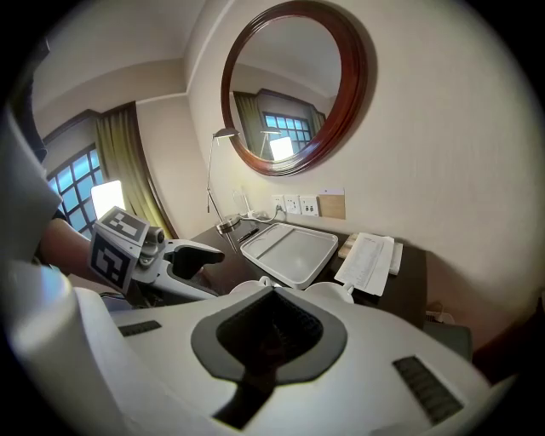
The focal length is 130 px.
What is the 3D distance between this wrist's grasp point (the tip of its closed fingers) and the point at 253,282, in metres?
0.168

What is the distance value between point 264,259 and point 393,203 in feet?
1.457

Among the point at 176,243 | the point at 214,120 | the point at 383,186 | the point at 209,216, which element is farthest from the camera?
the point at 209,216

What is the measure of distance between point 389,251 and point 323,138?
388 millimetres

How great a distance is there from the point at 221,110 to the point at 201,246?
87.4 cm

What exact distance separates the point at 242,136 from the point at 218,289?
0.750m

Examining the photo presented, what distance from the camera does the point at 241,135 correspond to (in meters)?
0.642

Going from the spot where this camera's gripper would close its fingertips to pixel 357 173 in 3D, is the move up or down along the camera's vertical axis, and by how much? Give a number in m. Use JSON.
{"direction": "up", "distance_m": 0.198}

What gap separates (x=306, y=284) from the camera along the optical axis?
290 millimetres

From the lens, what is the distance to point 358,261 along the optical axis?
29.8 cm

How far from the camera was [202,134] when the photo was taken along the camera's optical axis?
1.026m

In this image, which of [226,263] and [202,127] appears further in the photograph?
[202,127]

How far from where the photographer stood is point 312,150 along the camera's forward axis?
0.391 metres

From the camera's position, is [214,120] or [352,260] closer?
[352,260]

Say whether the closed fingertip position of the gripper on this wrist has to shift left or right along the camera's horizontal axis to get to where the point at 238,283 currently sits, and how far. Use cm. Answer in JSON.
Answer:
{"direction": "left", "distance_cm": 10.9}

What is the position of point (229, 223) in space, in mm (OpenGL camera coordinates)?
(-303, -21, -822)

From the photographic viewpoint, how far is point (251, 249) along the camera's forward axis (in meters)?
0.497

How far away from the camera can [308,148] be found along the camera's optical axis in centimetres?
40.0

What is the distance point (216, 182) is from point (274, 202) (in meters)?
0.876

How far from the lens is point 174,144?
1010 mm

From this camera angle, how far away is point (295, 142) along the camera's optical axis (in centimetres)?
43.4

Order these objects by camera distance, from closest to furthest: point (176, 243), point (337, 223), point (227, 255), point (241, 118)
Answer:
point (176, 243), point (337, 223), point (227, 255), point (241, 118)

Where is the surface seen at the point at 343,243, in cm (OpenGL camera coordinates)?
(23.3, -8.0, -40.2)

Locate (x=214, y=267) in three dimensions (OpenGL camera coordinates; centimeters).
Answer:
(-24.3, -18.9, -46.6)

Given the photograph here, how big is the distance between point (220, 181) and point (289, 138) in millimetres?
940

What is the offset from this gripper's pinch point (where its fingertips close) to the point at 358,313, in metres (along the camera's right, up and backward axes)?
(0.057, -0.003, 0.048)

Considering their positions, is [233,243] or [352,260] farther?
[233,243]
